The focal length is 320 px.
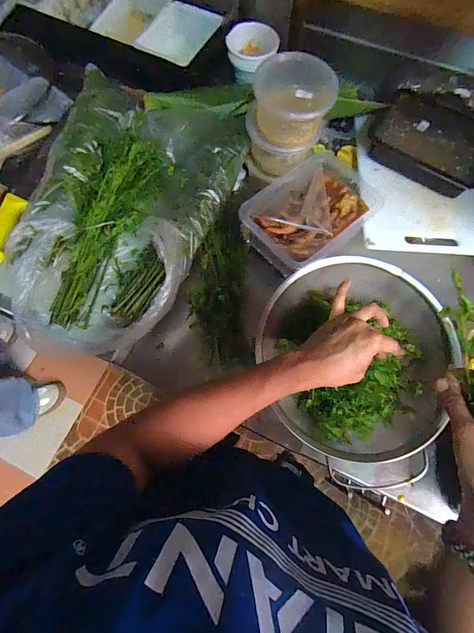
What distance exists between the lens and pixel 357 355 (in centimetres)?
33.3

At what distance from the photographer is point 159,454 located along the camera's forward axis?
318 mm

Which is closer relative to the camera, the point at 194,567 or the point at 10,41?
the point at 194,567

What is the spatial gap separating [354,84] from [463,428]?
0.63 meters

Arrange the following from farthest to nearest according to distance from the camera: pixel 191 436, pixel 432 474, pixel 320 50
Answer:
pixel 320 50 → pixel 432 474 → pixel 191 436

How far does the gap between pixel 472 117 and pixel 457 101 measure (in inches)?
1.40

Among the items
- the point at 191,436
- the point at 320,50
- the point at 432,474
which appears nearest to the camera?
the point at 191,436

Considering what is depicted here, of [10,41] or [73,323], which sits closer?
[73,323]

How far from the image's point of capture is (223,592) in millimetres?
172

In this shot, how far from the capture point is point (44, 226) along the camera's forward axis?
46.0cm

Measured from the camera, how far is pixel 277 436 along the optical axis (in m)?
0.48

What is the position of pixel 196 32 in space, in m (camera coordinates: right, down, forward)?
(-0.078, -0.538, 0.613)

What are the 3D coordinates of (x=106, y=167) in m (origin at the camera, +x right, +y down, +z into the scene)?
(-0.207, -0.236, 0.511)

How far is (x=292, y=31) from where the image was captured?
0.59 meters

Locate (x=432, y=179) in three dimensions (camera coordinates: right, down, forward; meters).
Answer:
(0.307, -0.216, 0.508)

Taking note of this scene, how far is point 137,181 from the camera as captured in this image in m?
0.53

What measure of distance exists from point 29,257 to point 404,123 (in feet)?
1.98

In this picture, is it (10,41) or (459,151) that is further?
(10,41)

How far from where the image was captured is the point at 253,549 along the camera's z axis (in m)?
0.21

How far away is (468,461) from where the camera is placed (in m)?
0.29

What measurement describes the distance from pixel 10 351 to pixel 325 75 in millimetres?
1379

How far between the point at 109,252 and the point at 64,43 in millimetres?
451

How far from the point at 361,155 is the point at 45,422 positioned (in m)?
1.31
